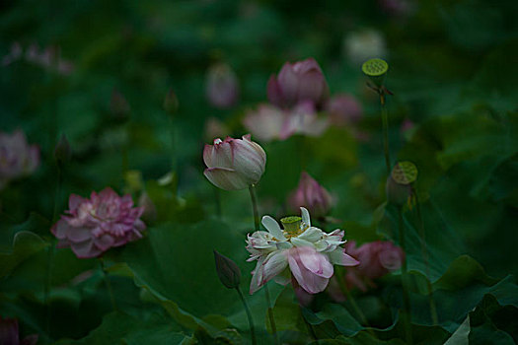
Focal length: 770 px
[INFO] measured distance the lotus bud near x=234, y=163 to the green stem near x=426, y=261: 43 cm.
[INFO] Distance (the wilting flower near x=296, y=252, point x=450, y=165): 66 cm.
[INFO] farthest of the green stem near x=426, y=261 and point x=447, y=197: Point x=447, y=197.
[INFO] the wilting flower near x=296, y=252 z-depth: 128 cm.
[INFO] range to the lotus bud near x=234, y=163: 135 cm.
